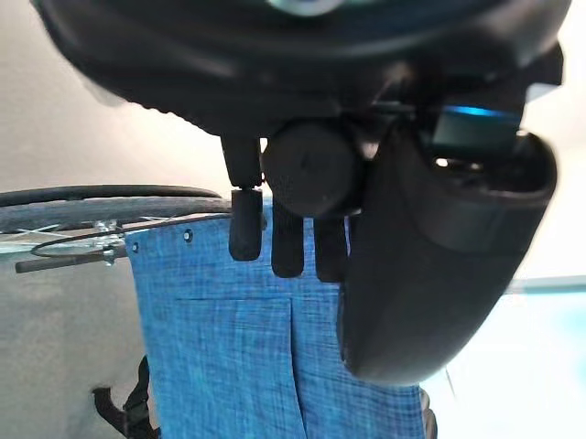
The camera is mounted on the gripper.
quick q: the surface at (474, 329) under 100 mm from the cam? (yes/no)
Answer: Yes
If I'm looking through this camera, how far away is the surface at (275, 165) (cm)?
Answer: 6.5 cm
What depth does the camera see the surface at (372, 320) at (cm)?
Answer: 6.6 cm
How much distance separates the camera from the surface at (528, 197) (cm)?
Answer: 4.7 cm
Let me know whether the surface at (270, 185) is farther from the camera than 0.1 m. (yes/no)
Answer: No
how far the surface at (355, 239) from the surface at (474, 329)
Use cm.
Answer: 3.3 cm
